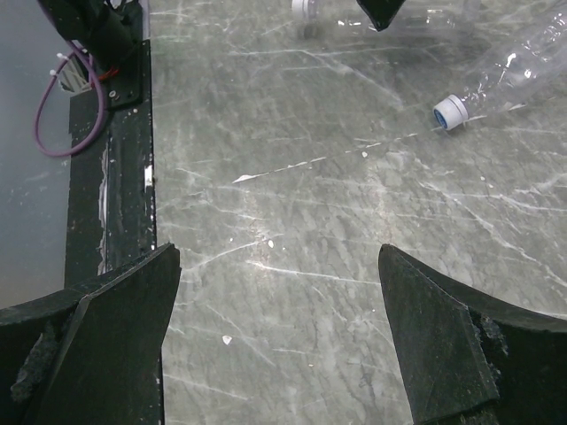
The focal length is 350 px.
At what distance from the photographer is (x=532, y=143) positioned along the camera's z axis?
0.35m

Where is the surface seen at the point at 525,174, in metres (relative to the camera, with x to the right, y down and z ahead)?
(0.234, -0.036, 0.343)

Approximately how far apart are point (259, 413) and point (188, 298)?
5.25 inches

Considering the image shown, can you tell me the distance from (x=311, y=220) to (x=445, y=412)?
29.2cm

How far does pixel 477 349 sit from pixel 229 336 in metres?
0.31

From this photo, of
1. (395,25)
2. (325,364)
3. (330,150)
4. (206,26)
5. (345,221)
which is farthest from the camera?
(206,26)

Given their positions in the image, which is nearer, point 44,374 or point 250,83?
point 44,374

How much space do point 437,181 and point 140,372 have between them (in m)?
0.33

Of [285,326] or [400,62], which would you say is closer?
[285,326]

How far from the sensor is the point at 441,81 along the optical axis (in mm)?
397

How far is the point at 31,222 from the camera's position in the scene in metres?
0.45

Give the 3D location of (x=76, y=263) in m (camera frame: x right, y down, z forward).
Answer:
(-0.254, 0.063, 0.411)

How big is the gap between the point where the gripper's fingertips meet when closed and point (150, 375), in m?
0.07

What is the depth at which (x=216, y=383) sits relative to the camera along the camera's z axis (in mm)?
337

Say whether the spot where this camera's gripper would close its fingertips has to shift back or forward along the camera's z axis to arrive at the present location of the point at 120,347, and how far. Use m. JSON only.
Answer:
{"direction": "back", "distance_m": 0.050}

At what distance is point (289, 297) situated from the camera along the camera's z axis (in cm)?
35.0

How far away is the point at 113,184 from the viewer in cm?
44.0

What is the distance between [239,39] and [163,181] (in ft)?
0.75

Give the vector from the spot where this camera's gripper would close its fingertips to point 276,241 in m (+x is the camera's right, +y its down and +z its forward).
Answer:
(-0.009, 0.014, 0.223)

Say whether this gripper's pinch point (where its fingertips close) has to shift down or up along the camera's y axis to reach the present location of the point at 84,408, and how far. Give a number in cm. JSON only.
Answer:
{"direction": "down", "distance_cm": 3.0}

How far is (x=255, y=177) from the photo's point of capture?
40.4 cm

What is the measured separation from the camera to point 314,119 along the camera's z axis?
0.41m

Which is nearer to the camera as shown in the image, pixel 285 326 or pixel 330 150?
pixel 285 326

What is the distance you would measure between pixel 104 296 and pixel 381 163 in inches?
13.02

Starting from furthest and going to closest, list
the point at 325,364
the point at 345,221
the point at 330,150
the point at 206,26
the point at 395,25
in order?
the point at 206,26
the point at 395,25
the point at 330,150
the point at 345,221
the point at 325,364

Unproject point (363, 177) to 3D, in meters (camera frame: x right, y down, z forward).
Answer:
(0.079, -0.036, 0.377)

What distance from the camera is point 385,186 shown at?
36.8cm
